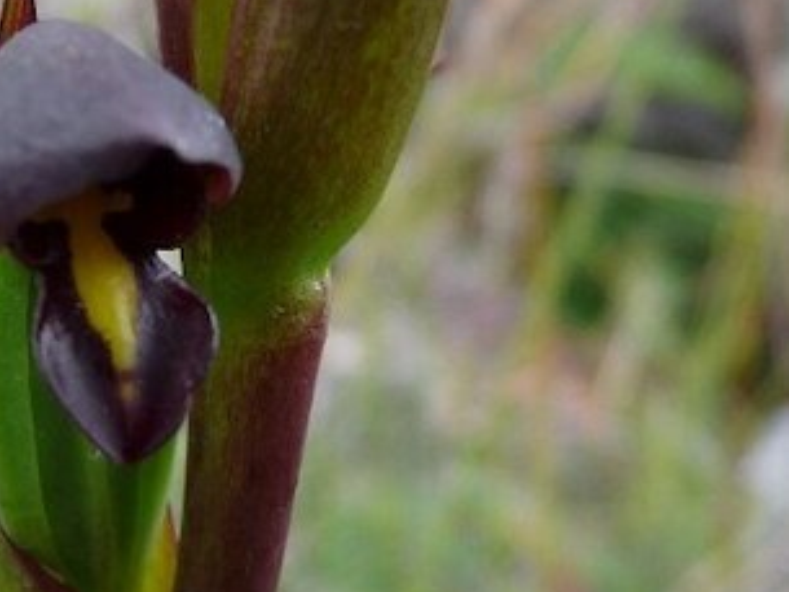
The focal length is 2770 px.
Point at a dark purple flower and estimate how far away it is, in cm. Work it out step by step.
Position in the image: (99, 218)
Edges: (47, 21), (151, 451)
Apparent span = √((151 - 47)² + (451 - 21)²) = 442 px
Real span ≈ 1.8 cm
Depth = focal length × real span / apparent span = 2770 × 1.8 / 442 = 11.3 cm
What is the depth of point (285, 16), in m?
0.115
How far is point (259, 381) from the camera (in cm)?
12.2
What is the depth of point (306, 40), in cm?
11.5
